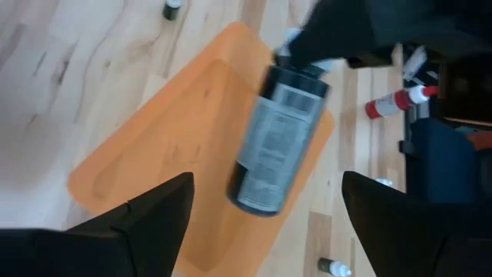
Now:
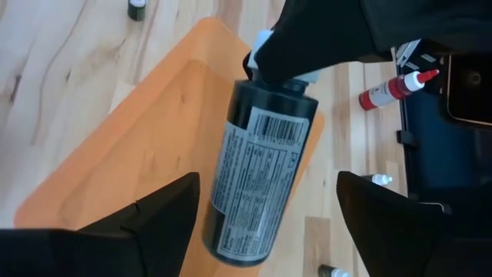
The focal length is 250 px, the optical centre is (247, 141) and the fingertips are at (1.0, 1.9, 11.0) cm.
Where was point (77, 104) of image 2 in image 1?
[114, 90]
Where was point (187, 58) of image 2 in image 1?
[214, 57]
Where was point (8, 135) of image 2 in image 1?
[54, 112]
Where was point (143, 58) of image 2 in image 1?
[173, 54]
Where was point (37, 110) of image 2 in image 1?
[80, 92]
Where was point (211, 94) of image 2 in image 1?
[232, 92]
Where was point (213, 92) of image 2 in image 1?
[233, 90]
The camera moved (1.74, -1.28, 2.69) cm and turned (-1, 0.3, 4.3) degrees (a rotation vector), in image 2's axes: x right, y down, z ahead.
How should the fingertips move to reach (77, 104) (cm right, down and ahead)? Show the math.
Same point in image 1: (114, 90)
Lens distortion: small
With the camera's turn undone = (114, 90) rotated by (1, -0.3, -4.3) degrees = (108, 96)
Disparity in x = 108 - 77 = 31 px
Pixels from centre = 108 - 247 = -139 px
Depth = (focal length × move right - pixels from centre × move ahead) / disparity = (250 × 1.74 - (-139) × 2.69) / 31 = (435 - (-373.91)) / 31 = 808.91 / 31 = 26.1 cm
Right of the camera ≈ -18.0 cm
Down from the camera ≈ -3.9 cm
From the fingertips = (right, down, depth) - fingertips = (-18.0, -3.9, 26.1) - (1.0, 1.9, 11.0) = (-19.0, -5.8, 15.1) cm
If I closed now, would that point be between the fingertips? no
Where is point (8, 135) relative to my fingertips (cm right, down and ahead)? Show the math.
Same point in image 1: (54, 112)
Lens distortion: small
With the camera's turn undone = (54, 112) rotated by (1, -0.3, -4.3) degrees = (50, 122)
Disparity in x = 50 - 8 = 42 px
Pixels from centre = 50 - 247 = -197 px
Depth = (focal length × move right - pixels from centre × move ahead) / disparity = (250 × 1.74 - (-197) × 2.69) / 42 = (435 - (-529.93)) / 42 = 964.93 / 42 = 23.0 cm
Right of the camera ≈ -22.4 cm
Down from the camera ≈ -0.6 cm
From the fingertips = (right, down, depth) - fingertips = (-22.4, -0.6, 23.0) - (1.0, 1.9, 11.0) = (-23.4, -2.5, 12.0) cm
If I closed now, would that point be between the fingertips? no
